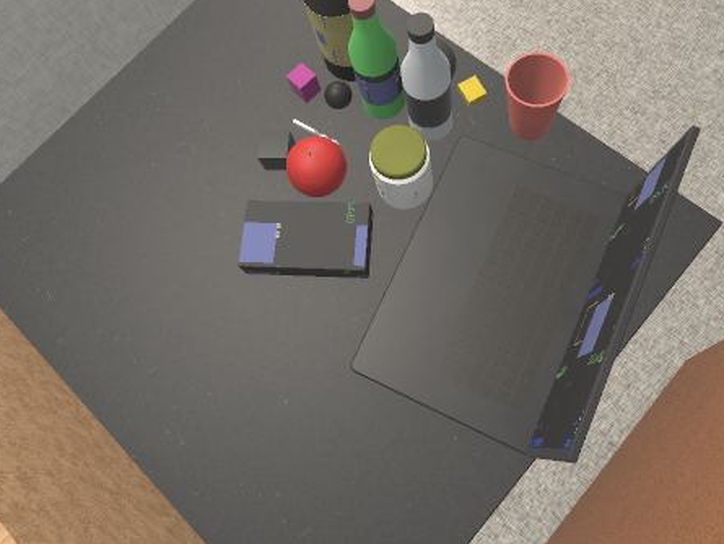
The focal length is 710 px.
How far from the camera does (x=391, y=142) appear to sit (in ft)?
2.806

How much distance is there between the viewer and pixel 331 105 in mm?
980

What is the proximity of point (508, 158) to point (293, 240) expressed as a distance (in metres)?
0.302

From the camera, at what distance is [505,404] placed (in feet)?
2.798

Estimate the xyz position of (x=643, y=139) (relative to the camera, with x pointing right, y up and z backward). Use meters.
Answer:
(0.623, 0.294, -1.554)

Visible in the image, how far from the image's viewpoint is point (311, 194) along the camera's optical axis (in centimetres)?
93.1

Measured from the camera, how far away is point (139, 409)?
92.7 centimetres

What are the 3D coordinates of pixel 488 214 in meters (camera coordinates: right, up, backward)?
(0.164, 0.075, -0.918)

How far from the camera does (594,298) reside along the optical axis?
81.4 cm

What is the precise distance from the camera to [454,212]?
925 millimetres

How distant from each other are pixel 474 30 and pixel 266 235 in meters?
1.016

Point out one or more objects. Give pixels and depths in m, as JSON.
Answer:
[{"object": "jar", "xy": [401, 166], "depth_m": 0.845}, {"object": "cube", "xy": [275, 149], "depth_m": 0.955}]

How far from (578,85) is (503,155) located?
79.2 centimetres

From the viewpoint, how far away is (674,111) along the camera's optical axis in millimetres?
1561
